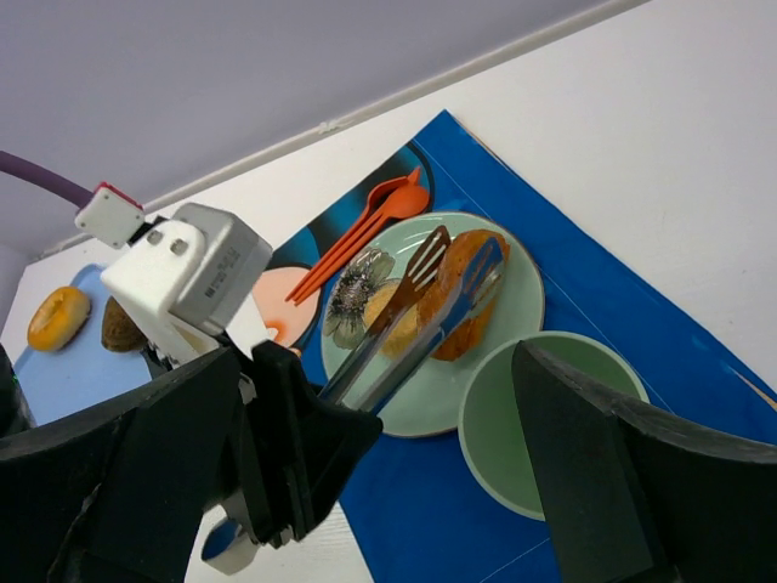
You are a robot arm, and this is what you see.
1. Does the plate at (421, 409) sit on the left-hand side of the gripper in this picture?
Nope.
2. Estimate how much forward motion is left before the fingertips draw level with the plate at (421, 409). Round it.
About 9 cm.
